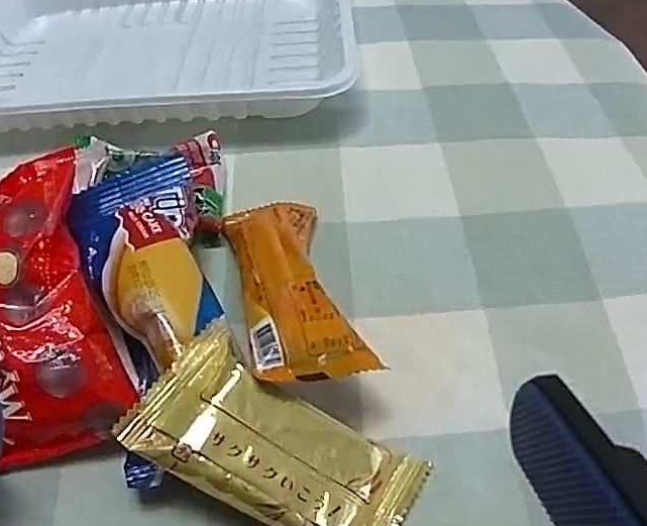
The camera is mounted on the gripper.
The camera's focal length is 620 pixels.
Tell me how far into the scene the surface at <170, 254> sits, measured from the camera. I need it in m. 0.216
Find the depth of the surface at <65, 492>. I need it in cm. 19.1
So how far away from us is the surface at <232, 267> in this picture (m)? 0.258
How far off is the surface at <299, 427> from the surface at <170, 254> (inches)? 3.1
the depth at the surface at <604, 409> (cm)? 20.7
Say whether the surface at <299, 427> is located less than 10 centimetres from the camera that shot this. no
